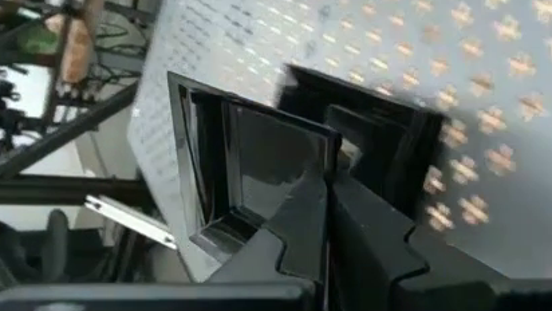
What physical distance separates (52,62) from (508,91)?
187.9cm

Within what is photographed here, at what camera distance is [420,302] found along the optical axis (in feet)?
0.18

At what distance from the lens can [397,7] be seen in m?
0.15

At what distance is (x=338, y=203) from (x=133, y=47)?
195.0cm

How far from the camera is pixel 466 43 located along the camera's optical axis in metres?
0.12

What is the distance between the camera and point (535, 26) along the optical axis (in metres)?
0.11

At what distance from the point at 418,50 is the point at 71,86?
180.0 cm

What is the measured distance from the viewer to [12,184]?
60.5 cm

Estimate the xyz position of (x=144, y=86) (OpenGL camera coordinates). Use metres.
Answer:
(-0.108, 0.057, -0.360)

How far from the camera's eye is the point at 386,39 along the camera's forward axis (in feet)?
0.49

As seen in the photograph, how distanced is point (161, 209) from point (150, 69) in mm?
118

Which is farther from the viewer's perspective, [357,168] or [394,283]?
[357,168]

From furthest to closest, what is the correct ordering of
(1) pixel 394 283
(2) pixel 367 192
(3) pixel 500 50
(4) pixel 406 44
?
1. (4) pixel 406 44
2. (3) pixel 500 50
3. (2) pixel 367 192
4. (1) pixel 394 283

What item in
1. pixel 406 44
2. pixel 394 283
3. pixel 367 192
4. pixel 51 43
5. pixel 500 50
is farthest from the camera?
pixel 51 43

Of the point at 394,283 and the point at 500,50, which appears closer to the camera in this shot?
the point at 394,283

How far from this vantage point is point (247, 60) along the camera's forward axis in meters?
0.23

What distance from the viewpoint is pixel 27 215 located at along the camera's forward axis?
3.03 metres

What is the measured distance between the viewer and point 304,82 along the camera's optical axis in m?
0.15

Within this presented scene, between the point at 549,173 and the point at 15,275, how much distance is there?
893mm

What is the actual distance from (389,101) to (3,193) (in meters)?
0.62

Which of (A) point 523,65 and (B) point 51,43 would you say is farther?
(B) point 51,43

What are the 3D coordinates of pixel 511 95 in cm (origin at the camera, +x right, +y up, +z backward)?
(6.3, 1.6, -11.3)

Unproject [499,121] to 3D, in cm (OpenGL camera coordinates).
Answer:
(6.1, 0.9, -11.5)
